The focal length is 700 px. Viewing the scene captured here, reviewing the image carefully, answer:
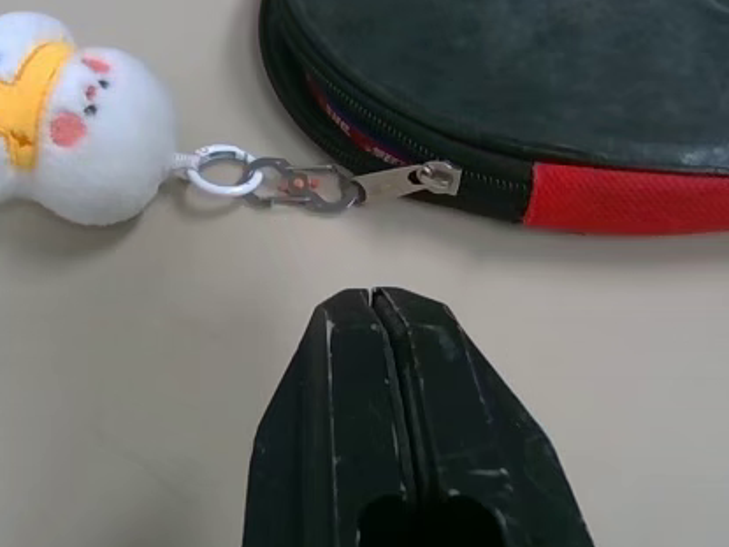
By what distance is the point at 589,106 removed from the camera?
0.619ft

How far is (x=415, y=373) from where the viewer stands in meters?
0.07

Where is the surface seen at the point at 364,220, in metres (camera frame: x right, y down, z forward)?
(0.000, -0.014, 0.182)

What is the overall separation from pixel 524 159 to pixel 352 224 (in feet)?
0.15

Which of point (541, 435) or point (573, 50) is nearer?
point (541, 435)

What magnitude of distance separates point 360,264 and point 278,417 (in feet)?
0.35

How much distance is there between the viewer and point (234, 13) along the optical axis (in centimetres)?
22.3

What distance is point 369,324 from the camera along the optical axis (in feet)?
0.26

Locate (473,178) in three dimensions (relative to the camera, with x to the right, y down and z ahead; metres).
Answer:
(0.027, -0.024, 0.176)

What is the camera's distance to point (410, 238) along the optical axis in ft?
0.59

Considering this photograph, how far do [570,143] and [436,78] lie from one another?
40 mm

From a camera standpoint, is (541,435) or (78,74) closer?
(541,435)

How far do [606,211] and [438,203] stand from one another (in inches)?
1.63

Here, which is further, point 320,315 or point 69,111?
point 69,111

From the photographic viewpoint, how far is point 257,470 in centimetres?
6.5

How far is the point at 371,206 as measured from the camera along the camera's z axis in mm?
185

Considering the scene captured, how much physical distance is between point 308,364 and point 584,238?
0.12 metres

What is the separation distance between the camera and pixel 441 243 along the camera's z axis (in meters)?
0.18

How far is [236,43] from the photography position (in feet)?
0.71

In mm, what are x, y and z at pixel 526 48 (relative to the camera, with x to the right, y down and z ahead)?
(46, -64, 200)
